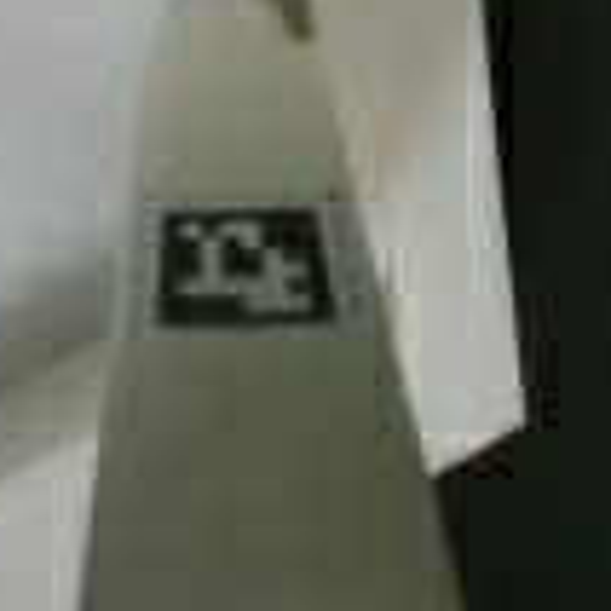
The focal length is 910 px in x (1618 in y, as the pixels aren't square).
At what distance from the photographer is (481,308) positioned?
0.179 meters

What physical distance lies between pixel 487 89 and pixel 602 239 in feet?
0.179

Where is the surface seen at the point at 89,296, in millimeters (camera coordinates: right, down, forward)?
(-47, -1, 195)

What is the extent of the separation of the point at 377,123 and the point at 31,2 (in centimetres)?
7.1

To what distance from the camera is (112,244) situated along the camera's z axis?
193mm

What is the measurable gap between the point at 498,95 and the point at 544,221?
0.068 ft

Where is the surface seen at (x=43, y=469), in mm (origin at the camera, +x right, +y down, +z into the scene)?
(-52, 18, 176)

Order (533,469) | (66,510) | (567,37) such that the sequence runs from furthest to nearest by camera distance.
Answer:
(533,469)
(567,37)
(66,510)

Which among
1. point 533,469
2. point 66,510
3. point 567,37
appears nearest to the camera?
point 66,510

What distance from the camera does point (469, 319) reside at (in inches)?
7.04

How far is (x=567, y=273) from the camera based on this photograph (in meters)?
0.211

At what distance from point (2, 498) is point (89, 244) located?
36 mm

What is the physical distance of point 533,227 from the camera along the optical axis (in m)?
0.207

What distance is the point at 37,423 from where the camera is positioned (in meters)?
0.184

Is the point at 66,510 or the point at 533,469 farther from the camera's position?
the point at 533,469

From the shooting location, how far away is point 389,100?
0.166 m

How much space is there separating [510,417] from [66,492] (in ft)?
0.289

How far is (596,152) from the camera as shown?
205 mm

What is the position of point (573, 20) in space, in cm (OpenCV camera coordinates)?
(5.5, -3.3, 19.7)

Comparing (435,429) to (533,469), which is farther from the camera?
(533,469)

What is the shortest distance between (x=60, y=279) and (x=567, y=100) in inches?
4.35

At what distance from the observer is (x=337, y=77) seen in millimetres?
165
